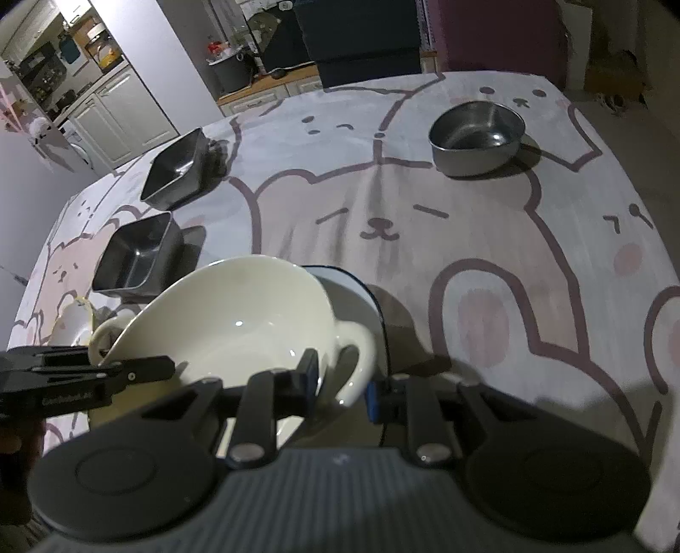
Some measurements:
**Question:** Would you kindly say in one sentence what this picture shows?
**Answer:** The picture shows a gripper tilting a cream two-handled bowl above a table with a cartoon-patterned cover, with metal containers nearby.

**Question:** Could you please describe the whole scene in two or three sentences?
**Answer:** A black gripper is holding a cream bowl with handles, tilted over a plate on a table covered with a cartoon animal print. Several metal containers stand around it on the table. Kitchen cabinets and a counter can be seen in the background.

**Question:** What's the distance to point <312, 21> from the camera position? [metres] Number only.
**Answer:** 0.743

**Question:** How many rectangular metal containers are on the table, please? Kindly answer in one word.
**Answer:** Two

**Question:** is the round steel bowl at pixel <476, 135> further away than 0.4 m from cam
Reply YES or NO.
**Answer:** NO

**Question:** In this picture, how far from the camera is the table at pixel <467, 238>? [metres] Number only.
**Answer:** 0.262

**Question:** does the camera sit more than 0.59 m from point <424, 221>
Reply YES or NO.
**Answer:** NO

